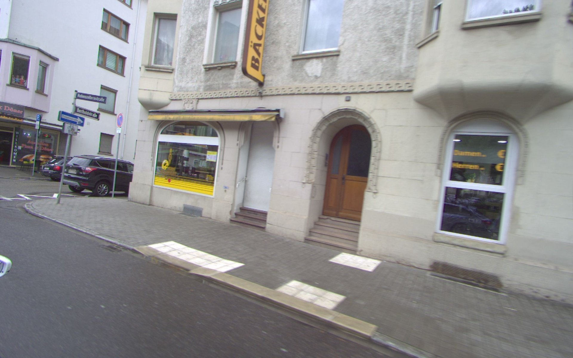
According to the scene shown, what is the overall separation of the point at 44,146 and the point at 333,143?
2176 cm

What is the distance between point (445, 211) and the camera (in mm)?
6542

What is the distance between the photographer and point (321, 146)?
300 inches

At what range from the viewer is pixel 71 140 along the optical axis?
21832mm

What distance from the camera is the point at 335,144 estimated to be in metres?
8.13

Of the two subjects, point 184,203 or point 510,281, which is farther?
point 184,203

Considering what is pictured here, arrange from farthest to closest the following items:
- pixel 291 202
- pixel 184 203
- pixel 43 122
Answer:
pixel 43 122
pixel 184 203
pixel 291 202

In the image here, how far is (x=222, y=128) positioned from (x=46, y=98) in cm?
1786

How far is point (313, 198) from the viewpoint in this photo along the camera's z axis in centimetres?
756

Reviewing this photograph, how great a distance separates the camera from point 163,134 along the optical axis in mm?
10663

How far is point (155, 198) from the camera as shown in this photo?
10455 millimetres

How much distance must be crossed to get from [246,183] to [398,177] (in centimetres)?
463

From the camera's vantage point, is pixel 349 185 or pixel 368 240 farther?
pixel 349 185

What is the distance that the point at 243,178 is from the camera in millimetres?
8979

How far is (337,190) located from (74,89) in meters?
22.7

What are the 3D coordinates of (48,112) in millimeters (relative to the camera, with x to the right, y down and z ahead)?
(-16131, -4798, 19820)

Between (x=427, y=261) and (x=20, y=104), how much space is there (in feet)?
79.2

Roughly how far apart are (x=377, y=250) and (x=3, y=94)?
2354 cm

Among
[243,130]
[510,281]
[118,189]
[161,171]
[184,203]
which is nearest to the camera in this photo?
[510,281]

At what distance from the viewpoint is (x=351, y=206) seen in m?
7.87

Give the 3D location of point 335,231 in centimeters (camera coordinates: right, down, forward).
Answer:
(122, 109, 756)

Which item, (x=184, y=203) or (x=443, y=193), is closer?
(x=443, y=193)

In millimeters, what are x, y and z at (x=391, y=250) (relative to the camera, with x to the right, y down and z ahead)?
(2246, 1334, 6396)
